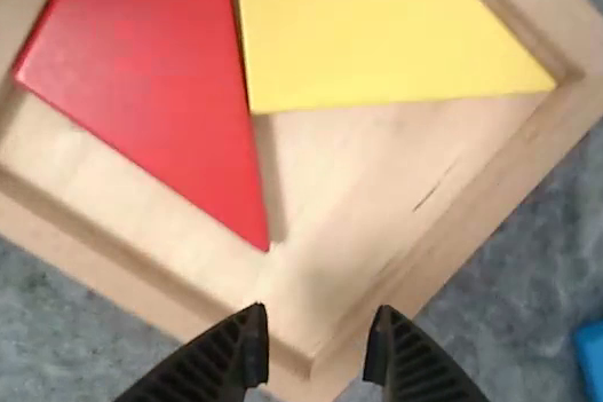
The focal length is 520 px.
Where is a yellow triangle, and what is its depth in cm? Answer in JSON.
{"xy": [378, 29], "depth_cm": 12.4}
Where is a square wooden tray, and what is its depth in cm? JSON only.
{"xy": [572, 93], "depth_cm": 13.1}
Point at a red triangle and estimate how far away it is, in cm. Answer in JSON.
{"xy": [150, 80], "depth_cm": 12.6}
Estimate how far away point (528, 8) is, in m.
0.122
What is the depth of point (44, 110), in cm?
13.1
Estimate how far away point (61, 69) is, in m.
0.124
